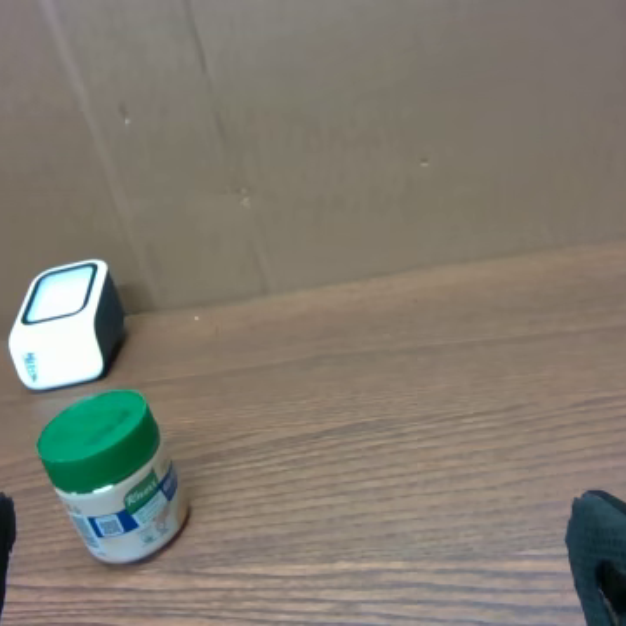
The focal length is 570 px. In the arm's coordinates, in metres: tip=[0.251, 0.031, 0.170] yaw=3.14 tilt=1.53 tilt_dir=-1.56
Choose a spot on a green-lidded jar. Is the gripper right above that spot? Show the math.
Green-lidded jar: at (99, 446)
Spot straight below the gripper: below the picture
Offset right in the picture ≈ -0.136 m
Offset up in the picture ≈ 0.170 m
Picture right, in the arm's axes = (cos(yaw), sin(yaw)) = (cos(3.14), sin(3.14)) = (-1.000, 0.002)
Picture up, in the arm's axes = (-sin(yaw), cos(yaw)) = (-0.002, -1.000)
Move = offset right × picture right + offset up × picture up = -0.136 × (-1.000, 0.002) + 0.170 × (-0.002, -1.000) = (0.136, -0.170) m
New position = tip + move = (0.251, 0.031) + (0.136, -0.170) = (0.387, -0.139) m
Length of the move = √(0.136² + (-0.170)²) = 0.218 m
Lined up (within 0.02 m)? 0.218 ≥ 0.02, so no
